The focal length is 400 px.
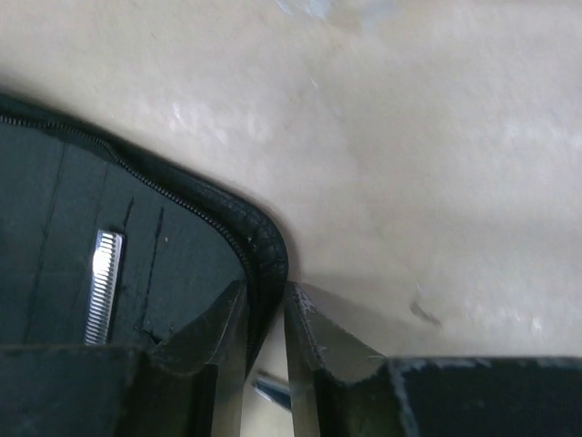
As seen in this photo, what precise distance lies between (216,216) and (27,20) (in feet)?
0.377

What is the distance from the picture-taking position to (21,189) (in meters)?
0.167

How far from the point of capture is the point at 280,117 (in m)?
0.140

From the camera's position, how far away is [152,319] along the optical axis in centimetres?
16.3

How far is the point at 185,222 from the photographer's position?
153 mm

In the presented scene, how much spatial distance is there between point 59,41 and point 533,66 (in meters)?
0.172

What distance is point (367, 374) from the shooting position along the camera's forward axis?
4.1 centimetres

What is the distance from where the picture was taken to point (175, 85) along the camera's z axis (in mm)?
147

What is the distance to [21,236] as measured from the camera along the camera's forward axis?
0.561 feet

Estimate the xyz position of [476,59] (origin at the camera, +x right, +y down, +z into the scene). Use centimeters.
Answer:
(5.6, -4.8, 12.2)

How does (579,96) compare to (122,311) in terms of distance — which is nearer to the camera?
(579,96)

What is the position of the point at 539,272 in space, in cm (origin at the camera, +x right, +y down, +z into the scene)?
(7.9, 1.7, 12.9)

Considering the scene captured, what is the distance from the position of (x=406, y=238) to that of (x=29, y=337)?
0.175 m

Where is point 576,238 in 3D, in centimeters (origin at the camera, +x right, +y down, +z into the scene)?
(8.7, 0.6, 12.4)

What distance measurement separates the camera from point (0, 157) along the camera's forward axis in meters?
0.167

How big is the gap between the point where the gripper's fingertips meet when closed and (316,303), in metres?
0.019

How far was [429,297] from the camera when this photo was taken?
13.9cm

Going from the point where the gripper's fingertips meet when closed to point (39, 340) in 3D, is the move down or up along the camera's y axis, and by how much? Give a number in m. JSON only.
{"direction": "down", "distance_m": 0.029}

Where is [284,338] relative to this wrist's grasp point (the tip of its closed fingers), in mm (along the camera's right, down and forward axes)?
(6, 19, 9)

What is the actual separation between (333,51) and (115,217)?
0.106m

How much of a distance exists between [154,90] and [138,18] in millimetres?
27

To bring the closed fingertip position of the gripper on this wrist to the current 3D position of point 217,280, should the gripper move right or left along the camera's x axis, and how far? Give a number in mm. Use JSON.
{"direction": "left", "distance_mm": 20}

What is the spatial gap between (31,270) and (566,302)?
0.691 ft

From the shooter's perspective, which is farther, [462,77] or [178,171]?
[178,171]
